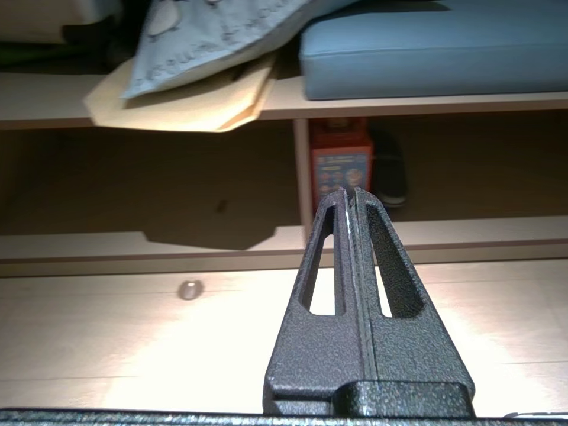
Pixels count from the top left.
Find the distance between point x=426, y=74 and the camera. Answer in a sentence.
I'd say 602 millimetres.

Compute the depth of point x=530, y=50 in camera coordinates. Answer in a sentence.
It's roughly 575 millimetres from the lens.

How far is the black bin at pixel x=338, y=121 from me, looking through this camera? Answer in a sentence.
I'd need a view that shows the black bin, and this one doesn't.

